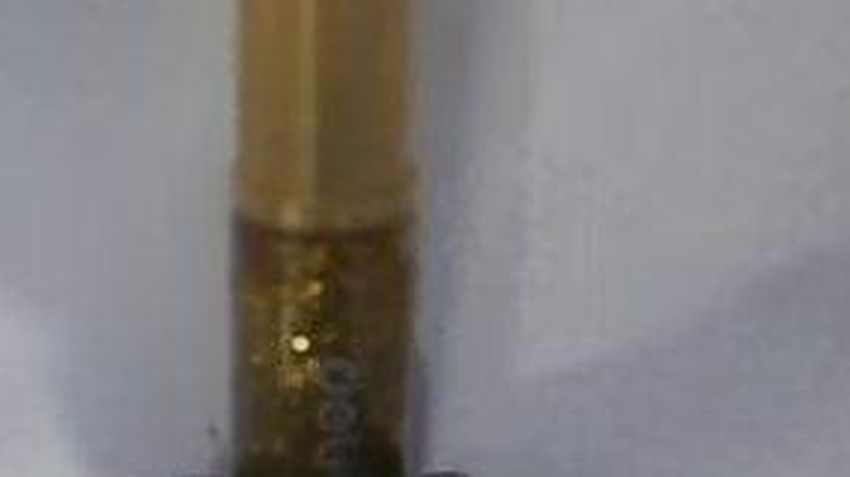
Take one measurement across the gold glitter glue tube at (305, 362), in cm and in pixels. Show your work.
True size ≈ 1.3 cm
Edge pixels: (233, 361), (412, 364)
Size in the image = √((412 − 233)² + (364 − 361)²) = 179 px
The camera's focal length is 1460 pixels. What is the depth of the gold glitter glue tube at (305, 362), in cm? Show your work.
Distance from the camera = focal length × true size ÷ size in the image = 1460 × 1.3 ÷ 179 = 10.6 cm
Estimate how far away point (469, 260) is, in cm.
11.6
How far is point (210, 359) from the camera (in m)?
0.120
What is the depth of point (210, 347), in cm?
11.9
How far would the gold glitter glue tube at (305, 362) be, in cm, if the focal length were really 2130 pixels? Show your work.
Distance from the camera = focal length × true size ÷ size in the image = 2130 × 1.3 ÷ 179 = 15.5 cm
